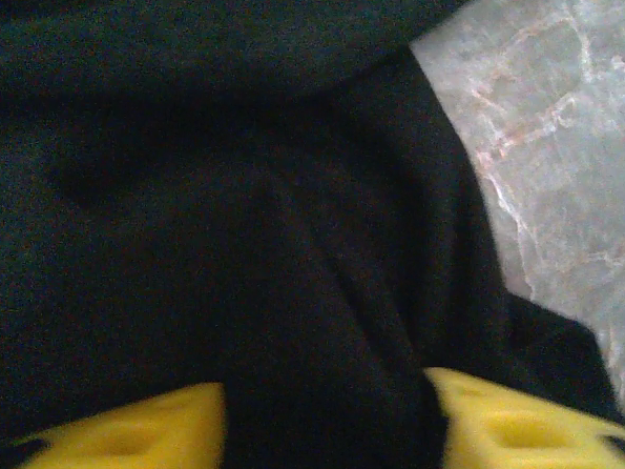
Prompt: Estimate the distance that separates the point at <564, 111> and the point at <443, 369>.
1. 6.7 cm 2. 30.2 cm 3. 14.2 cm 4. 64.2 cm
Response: 1. 6.7 cm

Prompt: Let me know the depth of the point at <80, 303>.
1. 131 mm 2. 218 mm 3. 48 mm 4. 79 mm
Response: 4. 79 mm

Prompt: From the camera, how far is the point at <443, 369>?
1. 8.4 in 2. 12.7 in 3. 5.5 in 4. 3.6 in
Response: 4. 3.6 in

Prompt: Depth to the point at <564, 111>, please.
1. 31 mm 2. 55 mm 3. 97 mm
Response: 3. 97 mm

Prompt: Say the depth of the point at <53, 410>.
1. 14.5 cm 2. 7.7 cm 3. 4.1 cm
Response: 2. 7.7 cm

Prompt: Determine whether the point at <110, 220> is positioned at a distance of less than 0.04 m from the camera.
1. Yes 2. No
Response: 2. No

